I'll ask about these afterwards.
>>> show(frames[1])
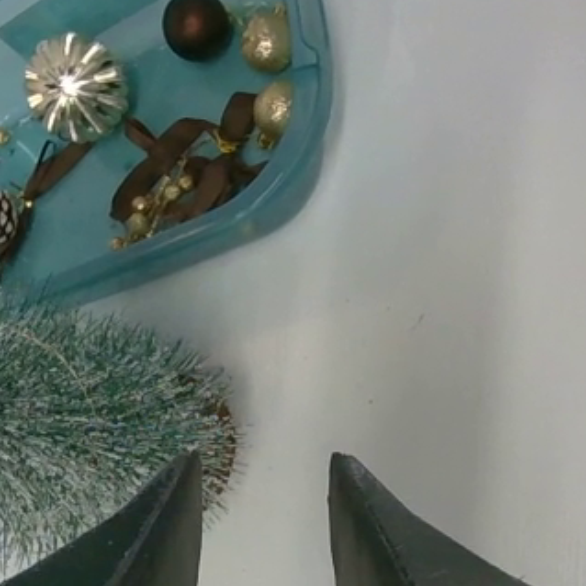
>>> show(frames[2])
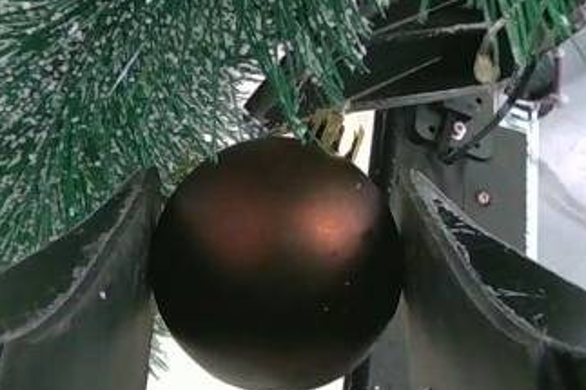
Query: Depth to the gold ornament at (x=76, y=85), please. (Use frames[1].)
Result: 50.5 centimeters.
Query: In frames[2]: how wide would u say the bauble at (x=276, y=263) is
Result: 4.5 centimeters.
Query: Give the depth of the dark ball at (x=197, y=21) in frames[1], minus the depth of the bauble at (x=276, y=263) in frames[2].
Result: 37.6 centimeters.
